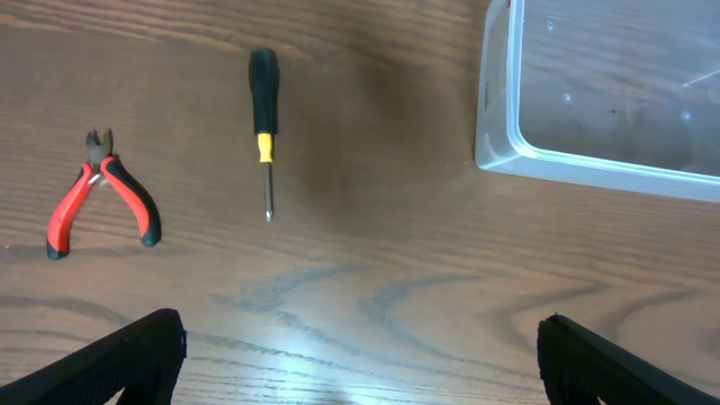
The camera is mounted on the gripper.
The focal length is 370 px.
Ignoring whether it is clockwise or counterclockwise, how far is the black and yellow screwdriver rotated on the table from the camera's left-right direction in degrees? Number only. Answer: 89
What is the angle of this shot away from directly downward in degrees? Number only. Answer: 8
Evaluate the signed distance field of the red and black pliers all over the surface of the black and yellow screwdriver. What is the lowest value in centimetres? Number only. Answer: 9
